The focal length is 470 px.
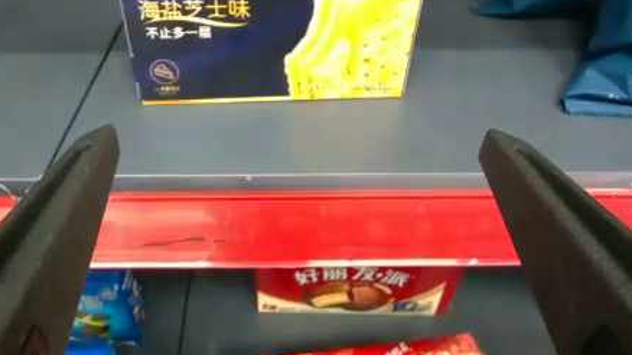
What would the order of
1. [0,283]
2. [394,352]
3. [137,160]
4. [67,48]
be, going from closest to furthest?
[0,283], [137,160], [67,48], [394,352]

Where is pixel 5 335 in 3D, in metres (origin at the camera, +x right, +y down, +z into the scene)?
(-0.044, 0.022, 0.063)

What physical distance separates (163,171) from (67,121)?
8.0cm

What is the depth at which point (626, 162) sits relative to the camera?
0.266 m

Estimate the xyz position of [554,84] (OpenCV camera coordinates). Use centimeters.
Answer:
(15.7, -6.2, 32.8)

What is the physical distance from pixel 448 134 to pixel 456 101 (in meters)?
0.039

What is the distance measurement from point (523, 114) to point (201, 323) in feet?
1.512

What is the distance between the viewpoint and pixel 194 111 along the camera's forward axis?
0.283 metres

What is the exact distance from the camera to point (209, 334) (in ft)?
1.931

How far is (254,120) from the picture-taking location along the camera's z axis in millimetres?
281

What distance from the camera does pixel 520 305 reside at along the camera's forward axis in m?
0.652

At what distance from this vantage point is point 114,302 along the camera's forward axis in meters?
0.521

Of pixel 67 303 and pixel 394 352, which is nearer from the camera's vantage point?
pixel 67 303

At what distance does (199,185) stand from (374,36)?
0.464ft

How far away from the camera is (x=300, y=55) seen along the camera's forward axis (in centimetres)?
28.9

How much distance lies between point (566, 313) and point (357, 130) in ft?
0.639

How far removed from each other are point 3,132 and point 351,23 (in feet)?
0.705

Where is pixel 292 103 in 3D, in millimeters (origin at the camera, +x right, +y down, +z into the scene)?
(-16, -47, 299)

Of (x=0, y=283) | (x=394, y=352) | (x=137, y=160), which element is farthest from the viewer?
(x=394, y=352)

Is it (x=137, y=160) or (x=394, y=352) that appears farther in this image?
(x=394, y=352)

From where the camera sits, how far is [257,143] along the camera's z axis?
0.864 ft

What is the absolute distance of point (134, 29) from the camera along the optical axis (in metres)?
0.262

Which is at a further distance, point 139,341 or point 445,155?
point 139,341
